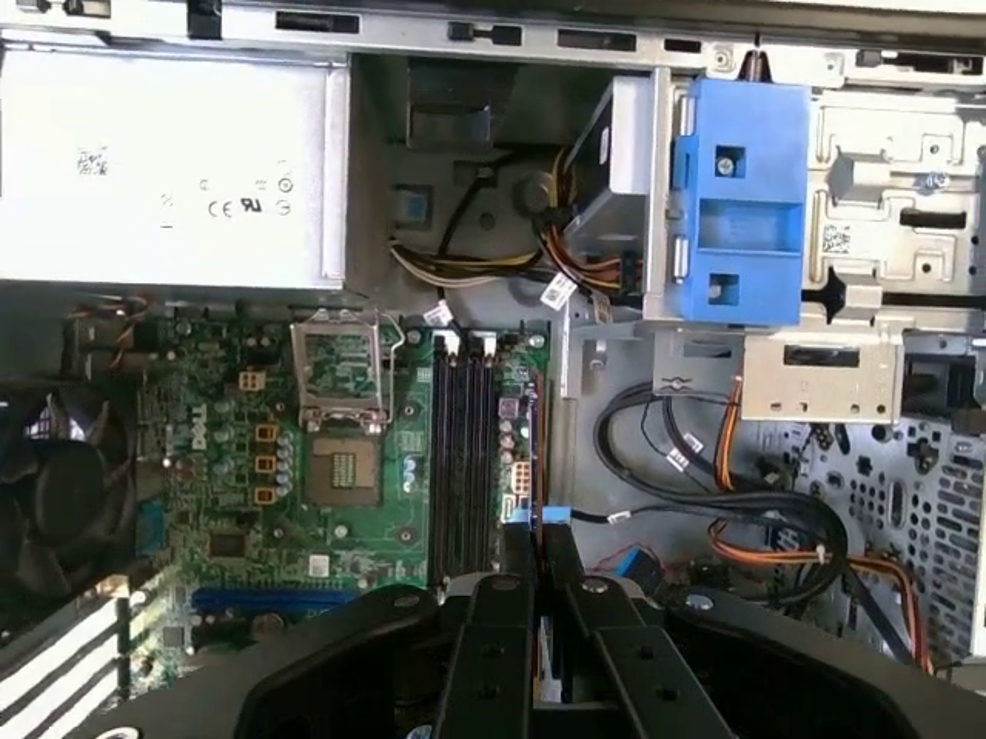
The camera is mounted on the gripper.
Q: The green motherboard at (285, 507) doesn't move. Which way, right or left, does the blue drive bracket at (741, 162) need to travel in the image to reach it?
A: left
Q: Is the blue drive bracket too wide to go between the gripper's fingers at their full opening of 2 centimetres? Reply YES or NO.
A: YES
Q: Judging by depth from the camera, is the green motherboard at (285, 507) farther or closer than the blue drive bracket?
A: farther
